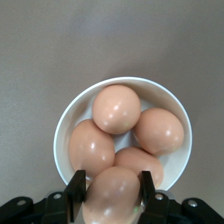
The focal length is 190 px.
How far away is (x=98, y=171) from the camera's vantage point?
0.162 m

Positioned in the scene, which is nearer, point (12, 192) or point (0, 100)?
point (0, 100)

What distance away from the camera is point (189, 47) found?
189 millimetres

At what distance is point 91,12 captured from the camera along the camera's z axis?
0.175 metres

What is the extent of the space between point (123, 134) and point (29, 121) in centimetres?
9.4

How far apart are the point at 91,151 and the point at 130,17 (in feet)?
0.430

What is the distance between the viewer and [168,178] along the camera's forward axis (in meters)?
0.174

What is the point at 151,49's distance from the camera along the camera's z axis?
0.611ft

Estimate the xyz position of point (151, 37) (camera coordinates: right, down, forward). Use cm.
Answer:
(4.0, -7.5, 18.4)

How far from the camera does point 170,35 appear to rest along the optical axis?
0.607 ft

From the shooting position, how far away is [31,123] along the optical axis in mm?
192

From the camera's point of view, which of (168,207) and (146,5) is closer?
(168,207)

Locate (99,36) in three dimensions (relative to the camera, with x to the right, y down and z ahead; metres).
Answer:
(-0.012, -0.072, 0.180)

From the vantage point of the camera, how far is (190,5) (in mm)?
181

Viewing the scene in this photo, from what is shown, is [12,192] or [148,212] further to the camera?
[12,192]

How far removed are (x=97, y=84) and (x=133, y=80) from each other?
30 mm

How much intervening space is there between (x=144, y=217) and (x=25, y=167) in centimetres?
15.5

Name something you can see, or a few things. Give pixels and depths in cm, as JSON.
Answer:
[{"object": "orange-brown egg", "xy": [112, 197], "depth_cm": 12.9}, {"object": "bowl", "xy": [183, 124], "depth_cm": 16.5}]
